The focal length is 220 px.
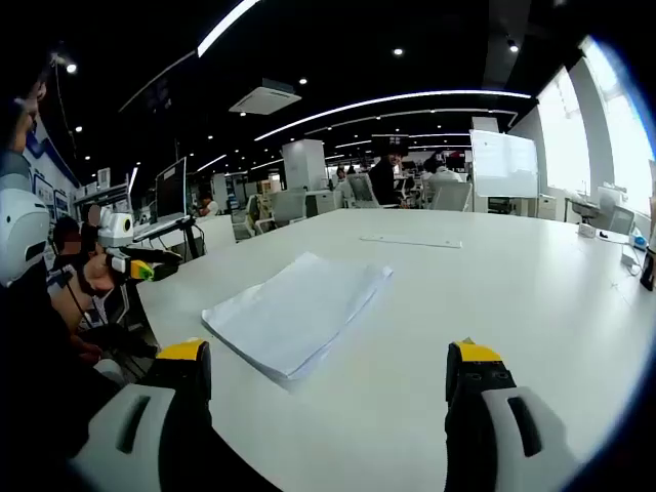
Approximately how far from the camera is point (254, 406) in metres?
0.15

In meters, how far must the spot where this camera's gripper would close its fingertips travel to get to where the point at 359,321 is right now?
0.16

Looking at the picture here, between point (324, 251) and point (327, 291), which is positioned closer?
point (327, 291)

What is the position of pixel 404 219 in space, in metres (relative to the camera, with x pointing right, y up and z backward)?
(0.318, 0.122, -0.860)

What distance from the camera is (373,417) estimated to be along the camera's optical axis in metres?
0.14

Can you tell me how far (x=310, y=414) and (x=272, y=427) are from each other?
1.43 inches

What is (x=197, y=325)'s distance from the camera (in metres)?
0.29

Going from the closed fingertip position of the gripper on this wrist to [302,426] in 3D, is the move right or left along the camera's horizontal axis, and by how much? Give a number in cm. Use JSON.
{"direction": "left", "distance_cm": 3.3}

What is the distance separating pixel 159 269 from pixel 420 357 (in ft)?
2.42

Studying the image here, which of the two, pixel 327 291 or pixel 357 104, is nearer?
pixel 327 291

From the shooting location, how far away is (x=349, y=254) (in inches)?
21.01

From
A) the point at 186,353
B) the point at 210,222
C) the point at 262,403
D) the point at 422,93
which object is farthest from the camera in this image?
the point at 422,93

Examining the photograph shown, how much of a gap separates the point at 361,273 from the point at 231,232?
2.06 meters

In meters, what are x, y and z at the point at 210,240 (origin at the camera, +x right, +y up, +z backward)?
(-1.189, 0.087, -1.950)

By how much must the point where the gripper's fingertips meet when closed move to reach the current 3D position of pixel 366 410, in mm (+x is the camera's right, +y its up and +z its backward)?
(21, -84, -18)

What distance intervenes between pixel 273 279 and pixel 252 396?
0.899ft

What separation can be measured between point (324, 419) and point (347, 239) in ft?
1.84

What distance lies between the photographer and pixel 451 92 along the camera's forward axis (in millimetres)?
2705

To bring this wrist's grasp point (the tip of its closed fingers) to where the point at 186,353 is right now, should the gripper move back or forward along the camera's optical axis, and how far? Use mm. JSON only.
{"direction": "back", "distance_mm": 47}

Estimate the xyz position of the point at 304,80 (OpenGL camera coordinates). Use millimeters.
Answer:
(-354, 2546, -2515)

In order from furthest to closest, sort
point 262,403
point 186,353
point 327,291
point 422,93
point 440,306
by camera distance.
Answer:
1. point 422,93
2. point 327,291
3. point 440,306
4. point 262,403
5. point 186,353

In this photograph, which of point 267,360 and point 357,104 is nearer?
point 267,360

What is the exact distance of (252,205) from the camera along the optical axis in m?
2.63

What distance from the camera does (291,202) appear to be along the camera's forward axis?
272.4 centimetres

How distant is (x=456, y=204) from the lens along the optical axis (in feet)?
3.58

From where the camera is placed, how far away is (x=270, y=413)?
14.8 centimetres

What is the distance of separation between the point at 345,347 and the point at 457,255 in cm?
36.2
